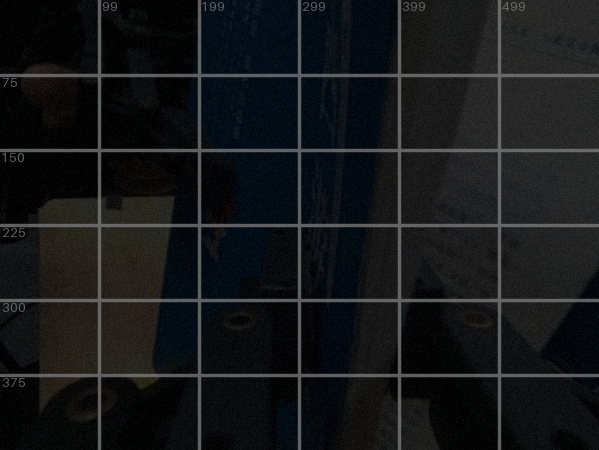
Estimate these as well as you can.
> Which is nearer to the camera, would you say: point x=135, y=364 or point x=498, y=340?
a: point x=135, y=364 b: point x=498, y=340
b
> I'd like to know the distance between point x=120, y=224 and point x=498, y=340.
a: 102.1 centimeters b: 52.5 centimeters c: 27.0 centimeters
b
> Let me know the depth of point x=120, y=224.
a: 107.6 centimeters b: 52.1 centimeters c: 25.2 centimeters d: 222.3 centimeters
b
